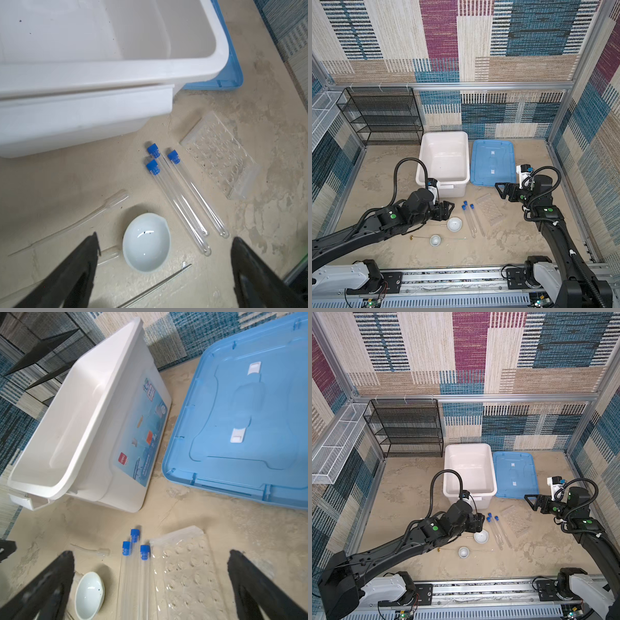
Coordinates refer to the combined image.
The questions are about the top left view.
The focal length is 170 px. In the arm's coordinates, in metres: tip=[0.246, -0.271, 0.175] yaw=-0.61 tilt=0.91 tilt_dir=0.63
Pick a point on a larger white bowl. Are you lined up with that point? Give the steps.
Larger white bowl: pixel (146, 242)
Going straight down, the gripper lands at: (115, 233)
Offset right in the picture ≈ 0.040 m
Offset up in the picture ≈ -0.011 m
Picture right, in the arm's axes = (cos(yaw), sin(yaw)) = (cos(-0.61), sin(-0.61)) = (0.820, -0.573)
Picture up, in the arm's axes = (-sin(yaw), cos(yaw)) = (0.573, 0.820)
Move = offset right · picture right + offset up · picture up = 0.040 · (0.820, -0.573) + (-0.011) · (0.573, 0.820) = (0.026, -0.032) m
Goal = tip + move = (0.246, -0.271) + (0.026, -0.032) = (0.272, -0.303) m
Distance to move = √(0.026² + (-0.032)²) = 0.041 m
Lined up (within 0.02 m)? 0.041 ≥ 0.02, so no
